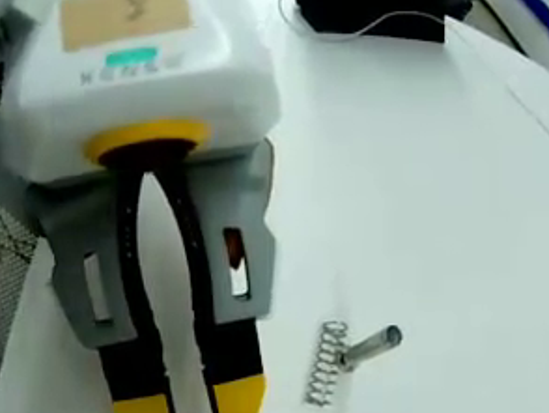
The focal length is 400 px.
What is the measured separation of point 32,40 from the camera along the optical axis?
0.06 meters

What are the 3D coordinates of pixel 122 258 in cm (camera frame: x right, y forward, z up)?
(-5.2, 12.7, -1.8)

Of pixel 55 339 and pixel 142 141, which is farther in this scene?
pixel 55 339

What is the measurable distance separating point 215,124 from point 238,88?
0.042ft

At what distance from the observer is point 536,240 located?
13.47 inches

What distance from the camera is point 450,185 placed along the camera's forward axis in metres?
0.34

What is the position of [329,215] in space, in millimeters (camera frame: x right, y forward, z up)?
(41, 288, -6)

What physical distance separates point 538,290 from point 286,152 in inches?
10.62

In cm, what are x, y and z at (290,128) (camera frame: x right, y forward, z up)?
(1.4, 32.8, 6.6)

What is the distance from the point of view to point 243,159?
0.14 m

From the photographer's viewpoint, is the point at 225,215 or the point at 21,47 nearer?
the point at 21,47

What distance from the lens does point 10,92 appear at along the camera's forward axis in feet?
0.20

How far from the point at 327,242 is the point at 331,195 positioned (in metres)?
0.04

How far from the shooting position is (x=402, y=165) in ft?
1.11

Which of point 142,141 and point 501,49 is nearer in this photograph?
point 142,141

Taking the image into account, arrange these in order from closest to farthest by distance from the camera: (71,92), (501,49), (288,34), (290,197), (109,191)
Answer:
1. (71,92)
2. (109,191)
3. (290,197)
4. (288,34)
5. (501,49)

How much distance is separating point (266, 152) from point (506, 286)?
0.906 ft

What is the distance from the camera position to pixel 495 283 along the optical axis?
0.30m

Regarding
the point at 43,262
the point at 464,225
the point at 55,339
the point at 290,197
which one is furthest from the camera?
the point at 464,225

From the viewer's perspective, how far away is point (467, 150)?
382mm

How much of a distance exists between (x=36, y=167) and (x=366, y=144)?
11.69 inches

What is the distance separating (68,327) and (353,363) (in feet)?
0.56

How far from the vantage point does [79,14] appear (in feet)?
0.21
